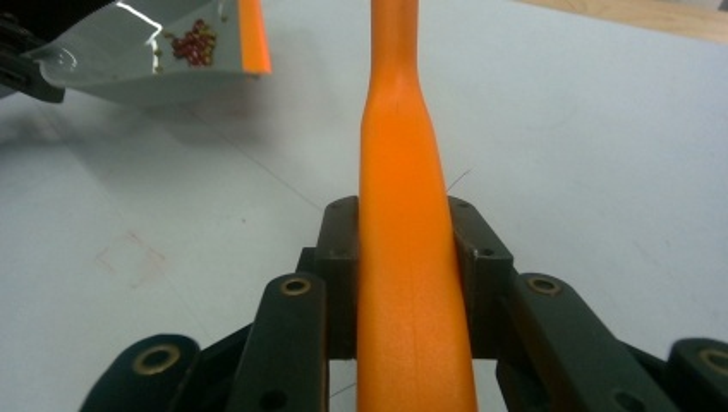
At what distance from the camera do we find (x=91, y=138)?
316mm

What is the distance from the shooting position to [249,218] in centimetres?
23.5

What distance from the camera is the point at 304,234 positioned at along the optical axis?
22.1 centimetres

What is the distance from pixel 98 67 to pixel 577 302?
35.1 cm

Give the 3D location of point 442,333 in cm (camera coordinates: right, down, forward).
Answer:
(1.5, 2.5, 7.2)

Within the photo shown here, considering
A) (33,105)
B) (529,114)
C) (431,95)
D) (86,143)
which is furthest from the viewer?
(33,105)

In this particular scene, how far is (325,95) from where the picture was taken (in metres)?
0.310

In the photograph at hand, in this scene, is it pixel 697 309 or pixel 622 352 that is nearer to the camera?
pixel 622 352

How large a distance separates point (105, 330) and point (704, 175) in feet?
1.116

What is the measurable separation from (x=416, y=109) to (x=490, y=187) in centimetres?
12.1

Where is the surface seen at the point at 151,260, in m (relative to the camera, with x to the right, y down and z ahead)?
(-0.128, 0.033, 0.224)

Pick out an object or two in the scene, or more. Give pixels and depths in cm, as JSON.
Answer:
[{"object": "dustpan", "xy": [129, 59], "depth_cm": 30.0}, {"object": "brush handle", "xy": [404, 172], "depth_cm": 9.7}]

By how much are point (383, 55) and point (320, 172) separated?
5.20 inches

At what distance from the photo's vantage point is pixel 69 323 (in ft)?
0.671

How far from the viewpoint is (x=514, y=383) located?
0.223 feet

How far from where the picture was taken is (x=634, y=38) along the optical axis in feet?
0.987

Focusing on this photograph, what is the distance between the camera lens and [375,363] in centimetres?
6.9

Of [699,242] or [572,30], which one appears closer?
[699,242]
